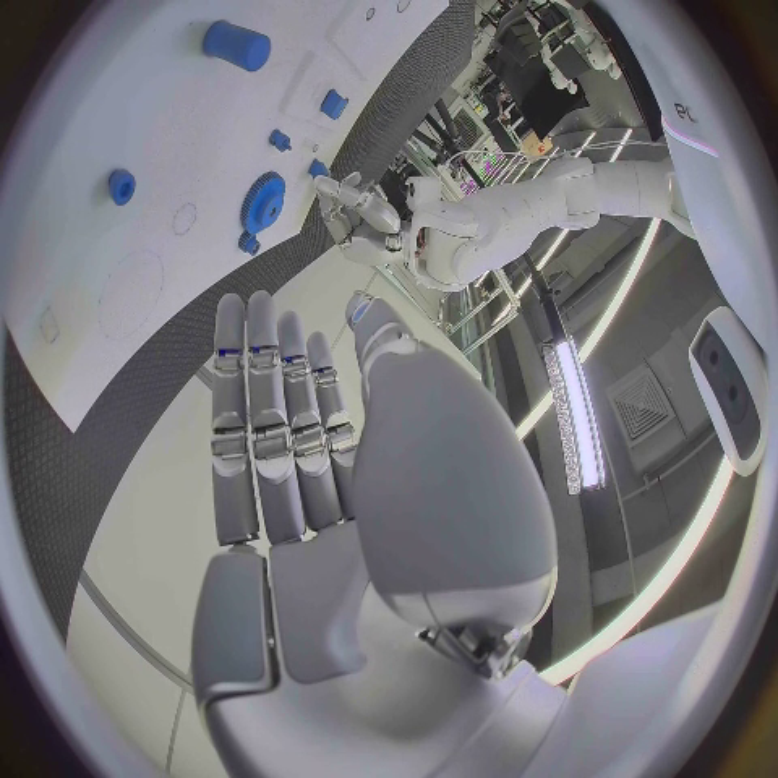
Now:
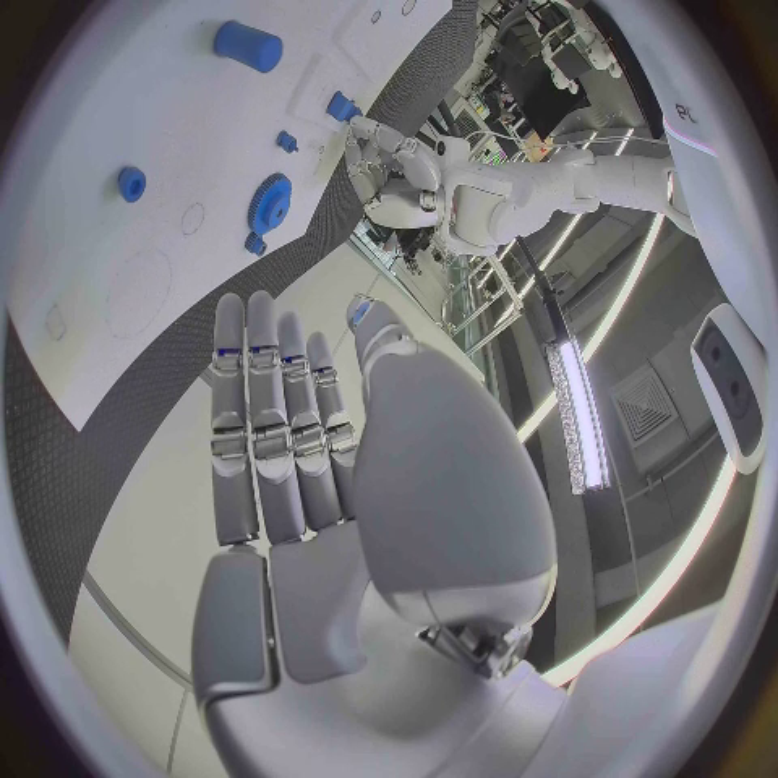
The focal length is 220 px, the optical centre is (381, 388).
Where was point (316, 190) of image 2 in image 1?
[311, 188]
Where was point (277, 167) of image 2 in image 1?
[271, 166]
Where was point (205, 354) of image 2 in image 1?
[198, 354]
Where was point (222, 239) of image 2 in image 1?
[215, 238]
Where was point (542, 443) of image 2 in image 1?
[538, 443]
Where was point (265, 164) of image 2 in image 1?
[257, 163]
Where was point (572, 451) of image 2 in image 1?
[569, 451]
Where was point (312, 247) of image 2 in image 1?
[307, 245]
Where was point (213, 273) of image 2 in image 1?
[206, 273]
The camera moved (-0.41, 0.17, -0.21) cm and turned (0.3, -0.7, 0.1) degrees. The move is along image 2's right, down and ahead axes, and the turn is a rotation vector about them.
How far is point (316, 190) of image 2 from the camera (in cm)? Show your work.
Same point in image 1: (311, 188)
Lens distortion: too large to triangulate
Depth by eye ≈ 28.7 cm
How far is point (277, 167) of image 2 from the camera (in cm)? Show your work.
Same point in image 1: (271, 166)
Lens distortion: too large to triangulate
Depth by eye ≈ 17.1 cm
